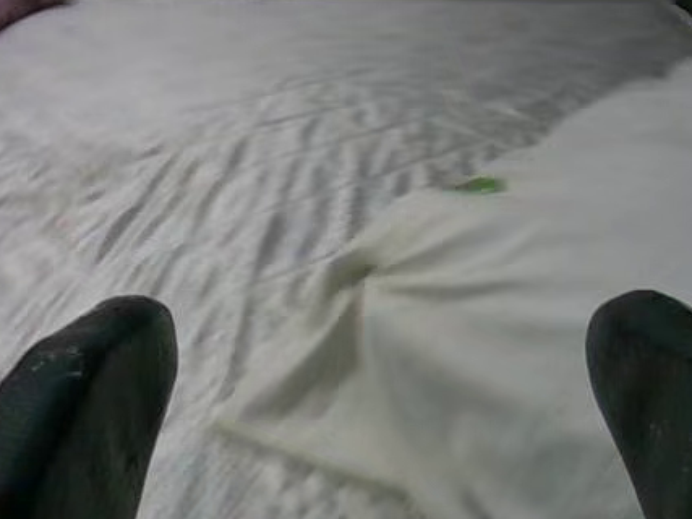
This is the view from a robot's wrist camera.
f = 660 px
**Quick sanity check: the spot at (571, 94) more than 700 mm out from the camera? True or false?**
true

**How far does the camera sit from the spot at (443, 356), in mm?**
It's 330 mm away.

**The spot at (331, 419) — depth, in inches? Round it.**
I'd say 15 in.

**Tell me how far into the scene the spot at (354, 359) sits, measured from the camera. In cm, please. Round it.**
Close to 38 cm.

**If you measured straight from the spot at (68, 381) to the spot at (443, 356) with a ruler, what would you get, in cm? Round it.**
I get 28 cm.

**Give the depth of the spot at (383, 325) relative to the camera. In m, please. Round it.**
It's roughly 0.36 m from the lens.

